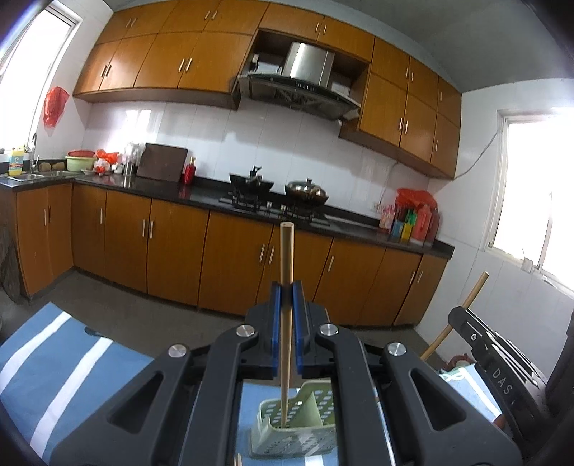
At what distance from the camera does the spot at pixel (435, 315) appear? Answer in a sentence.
The camera is separated from the spot at pixel (435, 315) by 5.1 ft.
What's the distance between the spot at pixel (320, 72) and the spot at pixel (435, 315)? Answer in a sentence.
The direct distance between the spot at pixel (320, 72) and the spot at pixel (435, 315) works out to 7.3 ft.
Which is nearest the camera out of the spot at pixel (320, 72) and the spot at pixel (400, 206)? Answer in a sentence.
Looking at the spot at pixel (320, 72) and the spot at pixel (400, 206), what sits nearer the lens is the spot at pixel (320, 72).
